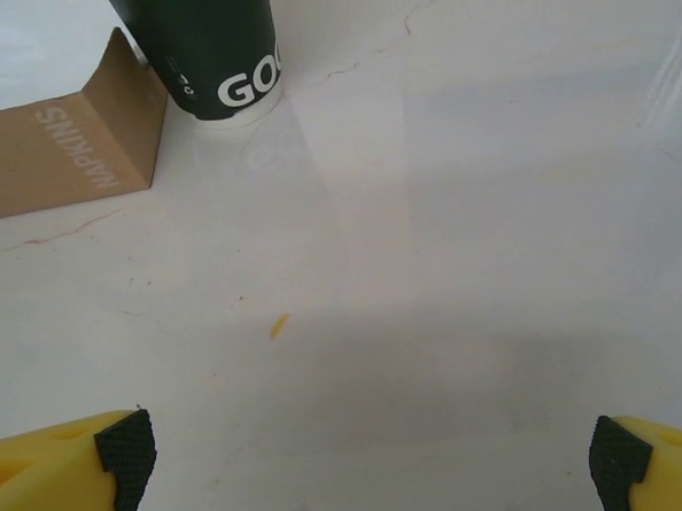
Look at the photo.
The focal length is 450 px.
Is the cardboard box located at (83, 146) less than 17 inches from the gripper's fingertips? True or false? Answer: True
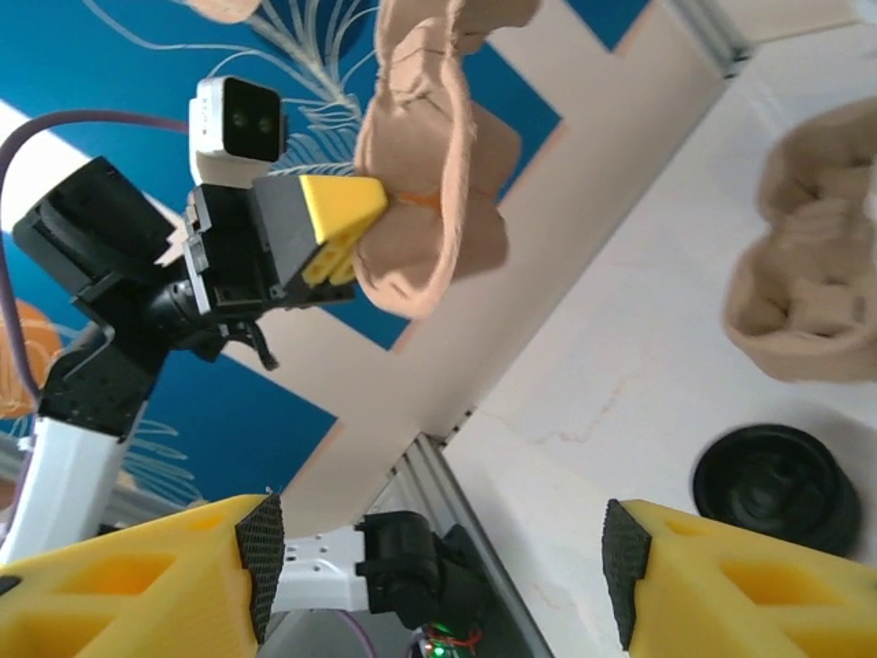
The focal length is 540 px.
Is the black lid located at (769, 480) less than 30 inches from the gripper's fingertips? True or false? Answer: True
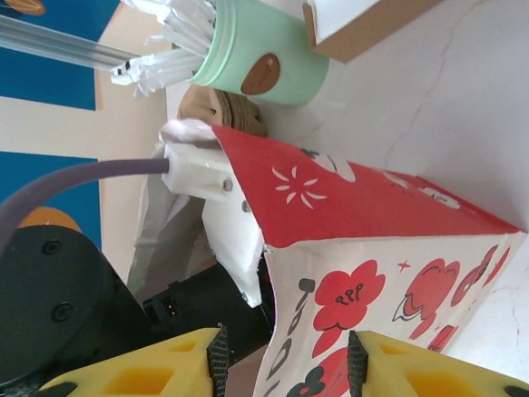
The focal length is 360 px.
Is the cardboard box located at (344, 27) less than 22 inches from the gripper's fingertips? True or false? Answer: True
